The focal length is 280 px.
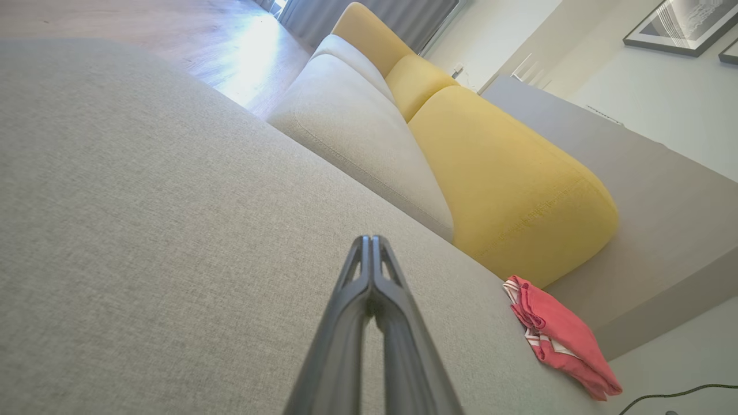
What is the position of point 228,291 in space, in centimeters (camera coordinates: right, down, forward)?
(-9.4, 4.8, 18.7)

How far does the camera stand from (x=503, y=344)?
0.375m

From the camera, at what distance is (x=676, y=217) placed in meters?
0.682

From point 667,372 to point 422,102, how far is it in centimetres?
155.0

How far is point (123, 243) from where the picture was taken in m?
0.166

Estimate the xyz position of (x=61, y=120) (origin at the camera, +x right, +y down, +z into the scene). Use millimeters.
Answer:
(-226, -74, 195)

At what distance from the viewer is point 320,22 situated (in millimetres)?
3090

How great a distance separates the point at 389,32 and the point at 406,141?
205.6cm

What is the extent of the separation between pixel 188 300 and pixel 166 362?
3.7 centimetres

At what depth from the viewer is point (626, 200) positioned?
80.7 cm

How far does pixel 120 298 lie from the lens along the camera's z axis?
148 mm

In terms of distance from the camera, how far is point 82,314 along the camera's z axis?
133mm

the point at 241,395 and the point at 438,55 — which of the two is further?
the point at 438,55

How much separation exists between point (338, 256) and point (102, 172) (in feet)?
0.633

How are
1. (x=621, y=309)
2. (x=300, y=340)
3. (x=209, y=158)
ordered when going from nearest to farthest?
1. (x=300, y=340)
2. (x=209, y=158)
3. (x=621, y=309)

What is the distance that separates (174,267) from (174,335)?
0.145ft

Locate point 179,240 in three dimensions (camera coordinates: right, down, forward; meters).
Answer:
(-0.129, 0.014, 0.189)

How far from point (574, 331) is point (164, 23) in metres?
1.849

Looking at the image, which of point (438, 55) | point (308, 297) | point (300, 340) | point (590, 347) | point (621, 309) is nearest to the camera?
point (300, 340)

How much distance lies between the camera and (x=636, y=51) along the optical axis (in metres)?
1.311

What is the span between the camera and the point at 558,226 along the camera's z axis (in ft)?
2.321

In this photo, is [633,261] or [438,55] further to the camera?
[438,55]
